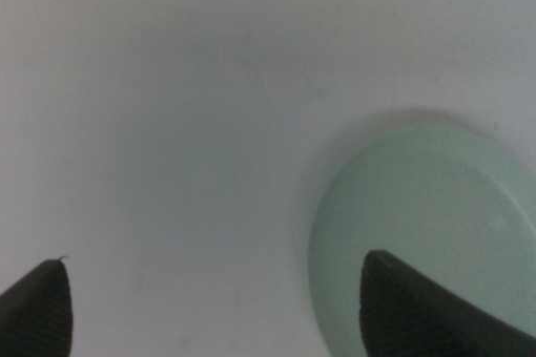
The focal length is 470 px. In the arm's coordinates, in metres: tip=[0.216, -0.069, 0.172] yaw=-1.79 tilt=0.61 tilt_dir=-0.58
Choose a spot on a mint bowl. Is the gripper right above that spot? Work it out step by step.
Mint bowl: pixel (431, 231)
Where the gripper would land: (148, 272)
Error right in the image ≈ 0.183 m
Error up in the image ≈ 0.017 m
Image right, in the arm's axes = (cos(yaw), sin(yaw)) = (cos(-1.79), sin(-1.79)) = (-0.217, -0.976)
Image up, in the arm's axes = (-sin(yaw), cos(yaw)) = (0.976, -0.217)
Move = error right × image right + error up × image up = 0.183 × (-0.217, -0.976) + 0.017 × (0.976, -0.217) = (-0.023, -0.182) m
New position = tip + move = (0.216, -0.069) + (-0.023, -0.182) = (0.193, -0.251) m
Distance to move = √((-0.023)² + (-0.182)²) = 0.183 m
Lined up (within 0.02 m)? 0.183 ≥ 0.02, so no
